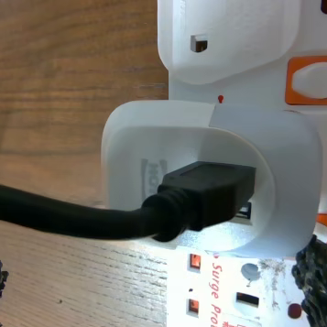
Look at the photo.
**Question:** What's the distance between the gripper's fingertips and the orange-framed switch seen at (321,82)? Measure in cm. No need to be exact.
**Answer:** About 9cm

